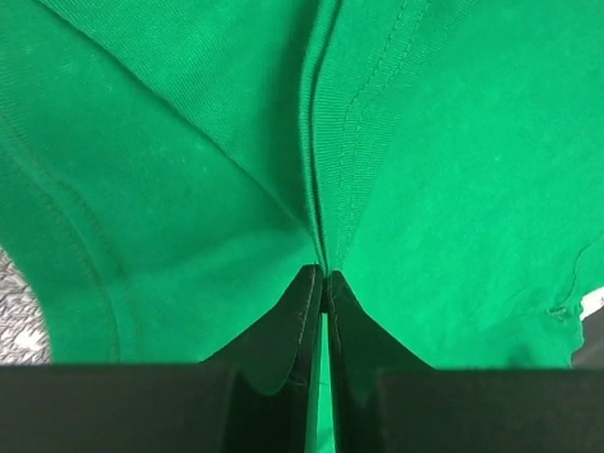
Question: Looking at this photo, what's the depth of the spot at pixel 362,92?
Answer: 15.1 centimetres

Question: The spot at pixel 383,437 from the spot at pixel 40,336, distance?
Answer: 15.8 centimetres

Question: Let me check the distance from the spot at pixel 77,158 to the spot at pixel 415,317.
Answer: 16.9 centimetres

Question: Which is farther from the spot the photo was taken from, the spot at pixel 383,437 or the spot at pixel 448,133?
Answer: The spot at pixel 448,133

Question: depth of the spot at pixel 77,158
Answer: 12.9 centimetres

Question: From the camera, how far is the spot at pixel 415,317?
Answer: 24.0 centimetres

